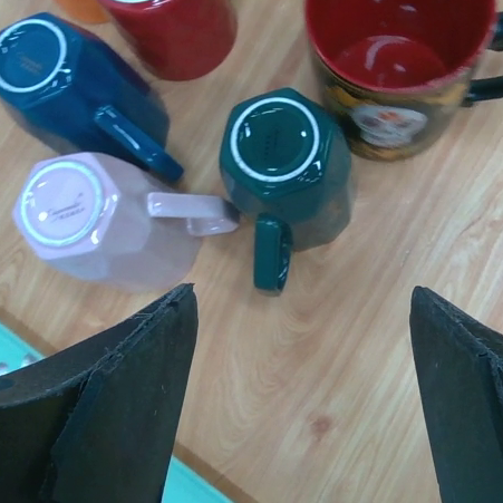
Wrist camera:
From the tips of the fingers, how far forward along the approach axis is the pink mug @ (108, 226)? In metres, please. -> Approximately 0.086 m.
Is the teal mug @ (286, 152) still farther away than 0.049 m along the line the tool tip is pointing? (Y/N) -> Y.
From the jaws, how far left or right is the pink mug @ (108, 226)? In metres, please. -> 0.105 m to the left, more or less.
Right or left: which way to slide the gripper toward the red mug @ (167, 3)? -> The red mug @ (167, 3)? left.
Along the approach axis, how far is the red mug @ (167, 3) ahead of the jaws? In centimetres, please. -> 23.2 cm in the pointing direction.
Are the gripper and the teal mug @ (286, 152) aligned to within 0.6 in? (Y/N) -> N.
